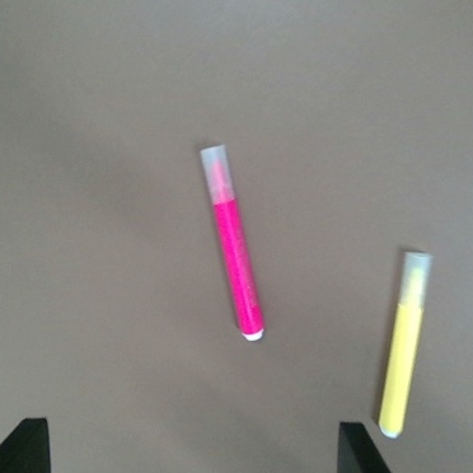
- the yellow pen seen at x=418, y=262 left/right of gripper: right
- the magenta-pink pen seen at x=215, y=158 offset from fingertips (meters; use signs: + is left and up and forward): [-0.003, 0.103, 0.163]
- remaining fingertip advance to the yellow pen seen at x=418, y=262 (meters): 0.156
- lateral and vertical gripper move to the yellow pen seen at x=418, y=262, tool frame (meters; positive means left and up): [-0.133, 0.037]
